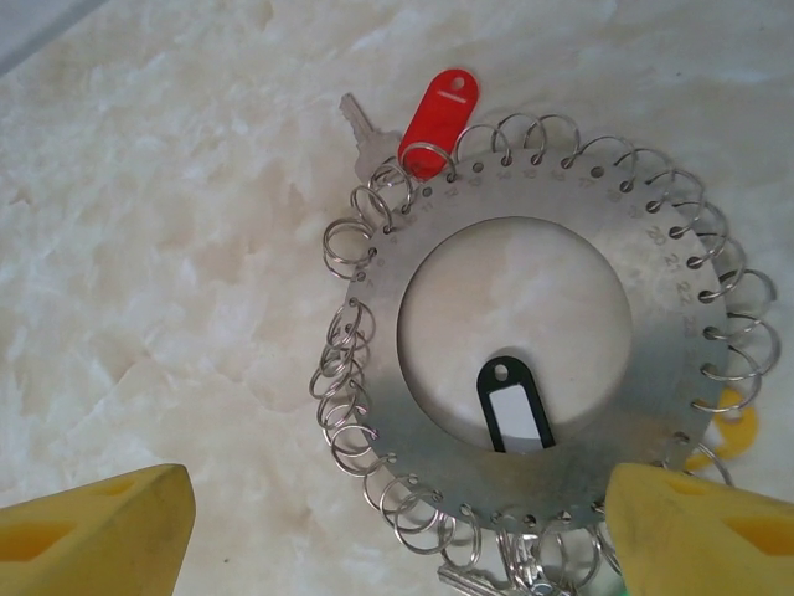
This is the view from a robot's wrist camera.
Which object is closer to the gripper's fingertips, the red tag at (x=437, y=118) or the black tag at (x=515, y=402)?
Answer: The black tag.
in the photo, does the yellow tag at (x=732, y=435) have to go down or up to get to the red tag at (x=437, y=118)?
Answer: Up.
In the image, does the gripper appear to the left of the yellow tag at (x=732, y=435)? True or false?
Answer: True.
